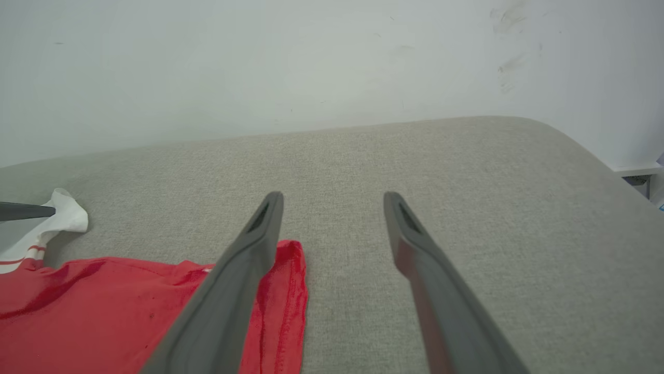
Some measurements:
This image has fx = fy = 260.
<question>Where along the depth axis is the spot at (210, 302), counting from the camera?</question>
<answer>6.1 cm.</answer>
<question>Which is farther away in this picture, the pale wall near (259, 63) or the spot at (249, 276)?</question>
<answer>The pale wall near (259, 63).</answer>
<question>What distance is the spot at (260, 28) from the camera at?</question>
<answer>44.1 cm.</answer>
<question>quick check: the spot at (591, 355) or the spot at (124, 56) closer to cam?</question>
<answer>The spot at (591, 355).</answer>
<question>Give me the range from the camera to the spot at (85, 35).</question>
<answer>44.3 cm.</answer>
